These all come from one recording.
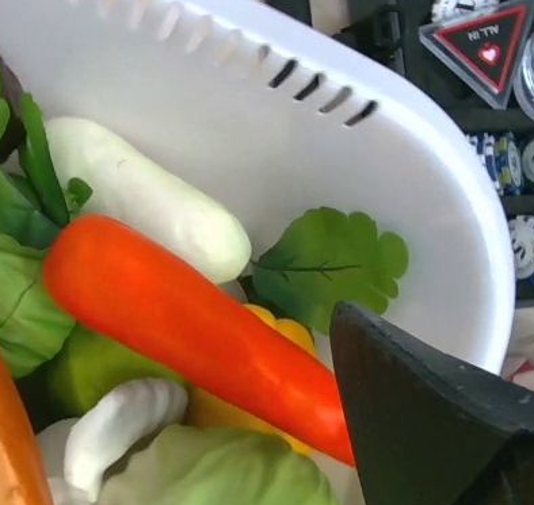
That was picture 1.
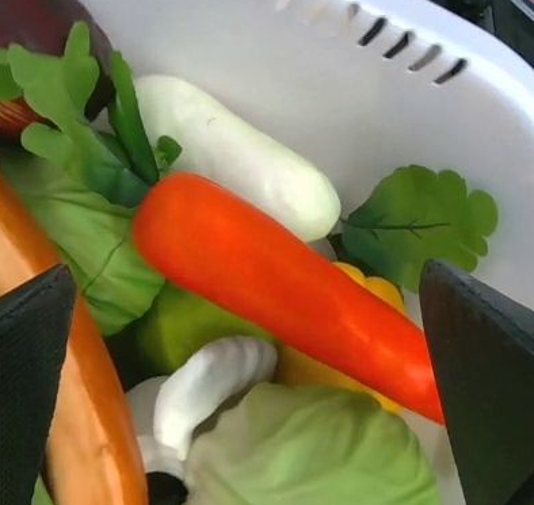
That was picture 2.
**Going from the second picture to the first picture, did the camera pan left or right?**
Right

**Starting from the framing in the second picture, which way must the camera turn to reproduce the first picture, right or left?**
Right

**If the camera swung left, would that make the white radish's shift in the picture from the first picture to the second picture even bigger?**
Yes

